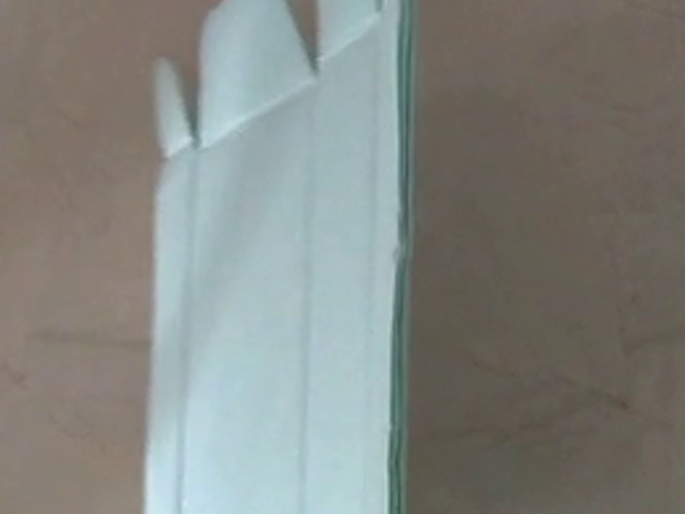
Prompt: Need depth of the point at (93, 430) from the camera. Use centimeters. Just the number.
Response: 39.0

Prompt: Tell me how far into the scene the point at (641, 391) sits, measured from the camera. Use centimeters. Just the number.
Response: 29.7

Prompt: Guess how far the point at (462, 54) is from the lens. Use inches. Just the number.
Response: 13.2

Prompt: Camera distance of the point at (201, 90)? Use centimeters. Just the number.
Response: 38.3

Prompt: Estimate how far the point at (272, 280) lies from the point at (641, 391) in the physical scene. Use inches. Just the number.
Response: 5.1

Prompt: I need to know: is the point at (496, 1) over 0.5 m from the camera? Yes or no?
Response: No.

